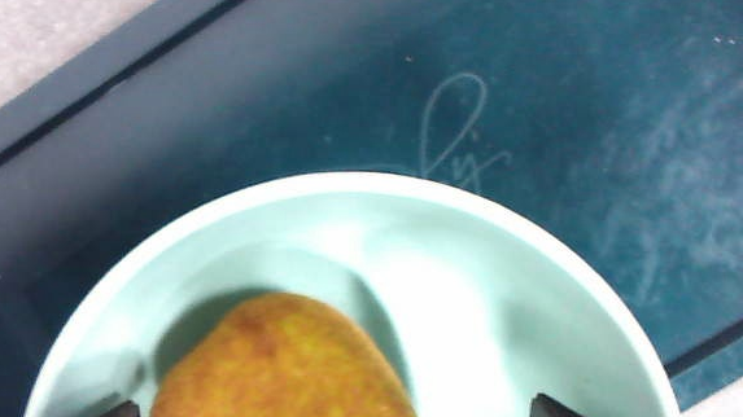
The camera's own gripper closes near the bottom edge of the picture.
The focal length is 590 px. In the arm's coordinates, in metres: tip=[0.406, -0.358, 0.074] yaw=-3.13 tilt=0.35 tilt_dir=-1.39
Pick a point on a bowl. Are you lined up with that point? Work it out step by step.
Bowl: pixel (485, 311)
Spot straight below the gripper: (342, 413)
Error right in the image ≈ 0.034 m
Error up in the image ≈ 0.020 m
Image right, in the arm's axes = (cos(yaw), sin(yaw)) = (cos(-3.13), sin(-3.13)) = (-1.000, -0.012)
Image up, in the arm's axes = (-sin(yaw), cos(yaw)) = (0.012, -1.000)
Move = error right × image right + error up × image up = 0.034 × (-1.000, -0.012) + 0.020 × (0.012, -1.000) = (-0.034, -0.020) m
Target = tip + move = (0.406, -0.358) + (-0.034, -0.020) = (0.372, -0.378) m
Distance to move = √((-0.034)² + (-0.020)²) = 0.039 m
Lined up (within 0.02 m)? 0.039 ≥ 0.02, so no
